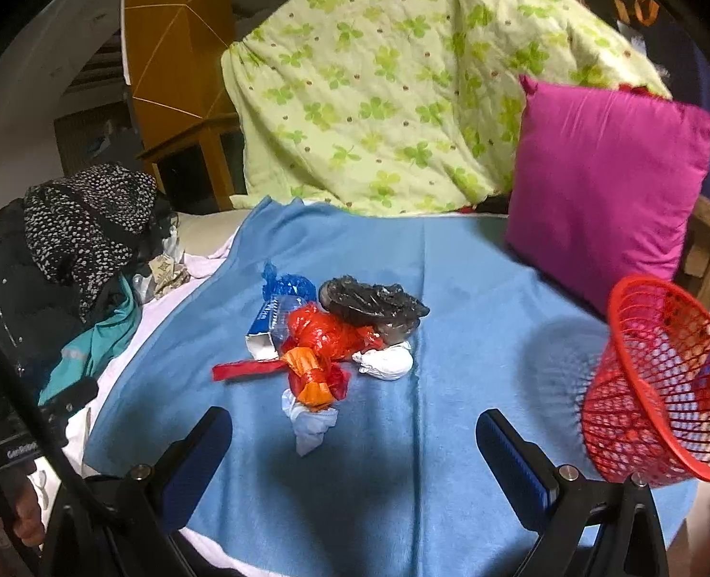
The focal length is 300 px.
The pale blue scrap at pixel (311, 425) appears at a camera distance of 28 centimeters.
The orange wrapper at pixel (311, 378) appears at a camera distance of 29 centimeters.
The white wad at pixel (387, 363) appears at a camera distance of 30 centimeters.
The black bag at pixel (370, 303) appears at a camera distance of 31 centimeters.
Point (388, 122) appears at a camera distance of 93 centimeters.
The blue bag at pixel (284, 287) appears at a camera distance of 44 centimeters.
